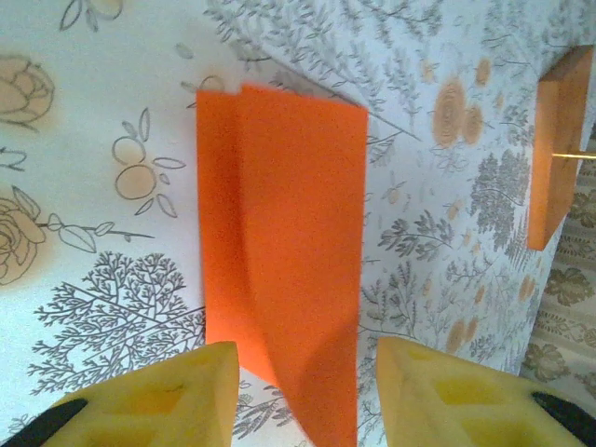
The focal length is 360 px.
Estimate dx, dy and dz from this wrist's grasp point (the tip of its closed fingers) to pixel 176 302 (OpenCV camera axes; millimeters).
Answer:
(-49, -5, 43)

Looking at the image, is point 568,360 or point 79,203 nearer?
point 79,203

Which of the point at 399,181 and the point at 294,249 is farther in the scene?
the point at 399,181

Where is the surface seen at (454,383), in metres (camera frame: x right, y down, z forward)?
(0.030, 0.031, 0.071)

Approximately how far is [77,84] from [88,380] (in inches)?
3.71

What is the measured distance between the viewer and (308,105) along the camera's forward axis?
0.151 m

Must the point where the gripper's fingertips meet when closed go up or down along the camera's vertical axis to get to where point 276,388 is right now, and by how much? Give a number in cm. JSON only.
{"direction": "down", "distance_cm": 5.1}

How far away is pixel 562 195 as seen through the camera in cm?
45.6

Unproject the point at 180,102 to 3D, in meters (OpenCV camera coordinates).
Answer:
(-0.041, -0.041, 0.121)

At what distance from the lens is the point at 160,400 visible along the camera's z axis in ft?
0.239

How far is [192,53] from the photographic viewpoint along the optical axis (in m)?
0.120

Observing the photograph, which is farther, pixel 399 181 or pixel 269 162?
pixel 399 181

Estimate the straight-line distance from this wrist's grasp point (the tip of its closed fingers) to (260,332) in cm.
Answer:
6.6

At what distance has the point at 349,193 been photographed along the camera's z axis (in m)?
0.178

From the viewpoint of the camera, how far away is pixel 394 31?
0.189 m

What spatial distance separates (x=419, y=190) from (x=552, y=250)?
0.460 metres

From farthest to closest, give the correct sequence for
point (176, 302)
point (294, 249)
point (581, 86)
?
1. point (581, 86)
2. point (294, 249)
3. point (176, 302)

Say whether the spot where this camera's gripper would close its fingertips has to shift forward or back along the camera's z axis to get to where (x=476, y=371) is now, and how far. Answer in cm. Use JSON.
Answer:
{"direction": "back", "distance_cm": 2.3}

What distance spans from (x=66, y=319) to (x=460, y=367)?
0.112m

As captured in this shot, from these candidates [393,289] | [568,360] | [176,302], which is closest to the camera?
[176,302]

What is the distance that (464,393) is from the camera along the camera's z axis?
0.072 m

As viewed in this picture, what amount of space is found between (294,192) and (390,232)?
0.326 ft

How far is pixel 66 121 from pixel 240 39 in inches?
2.58

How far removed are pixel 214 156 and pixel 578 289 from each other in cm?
70.7

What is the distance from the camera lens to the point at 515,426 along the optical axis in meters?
0.058

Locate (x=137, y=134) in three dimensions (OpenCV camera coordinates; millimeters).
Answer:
(-52, -28, 114)

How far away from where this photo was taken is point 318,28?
15.4 cm
